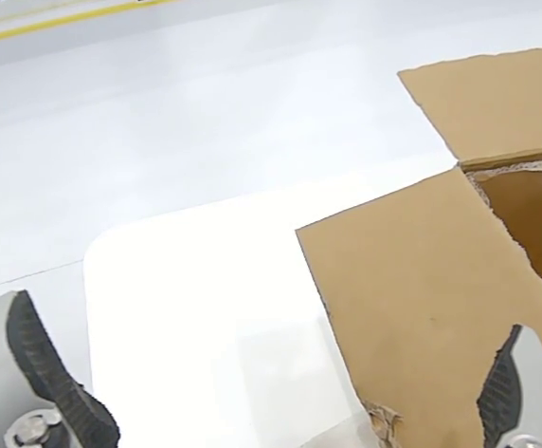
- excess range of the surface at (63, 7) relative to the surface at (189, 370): 2.20 m.
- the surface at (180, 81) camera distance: 2.01 m.
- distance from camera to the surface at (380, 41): 2.17 m.
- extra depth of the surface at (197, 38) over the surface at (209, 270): 1.79 m.
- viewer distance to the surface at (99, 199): 1.52 m.
